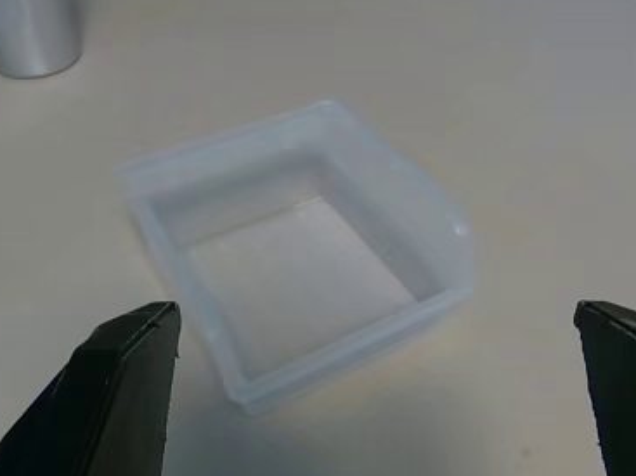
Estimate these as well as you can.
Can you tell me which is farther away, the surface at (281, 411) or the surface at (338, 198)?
surface at (338, 198)
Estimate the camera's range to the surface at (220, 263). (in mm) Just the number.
284
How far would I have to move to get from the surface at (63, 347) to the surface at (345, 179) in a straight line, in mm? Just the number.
142
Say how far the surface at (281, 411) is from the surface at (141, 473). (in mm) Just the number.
140
